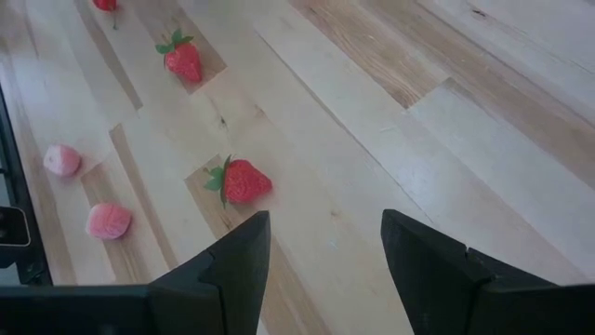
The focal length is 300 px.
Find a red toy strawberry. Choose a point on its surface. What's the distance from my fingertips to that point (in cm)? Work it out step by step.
Where the fingertips would meet: pixel (329, 221), depth ≈ 10.9 cm
Red toy strawberry: pixel (182, 60), depth ≈ 27.6 cm
Ahead = object depth - fingertip depth = 27.6 - 10.9 = 16.7 cm
Right of the fingertips ≈ -11.8 cm
Down from the fingertips ≈ -11.9 cm
Straight-line distance = sqrt(ahead^2 + right^2 + down^2) = sqrt(16.7^2 + (-11.8)^2 + (-11.9)^2) = 23.7 cm
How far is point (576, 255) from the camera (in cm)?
17.7
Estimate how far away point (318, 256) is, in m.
0.212
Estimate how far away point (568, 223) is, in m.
0.183
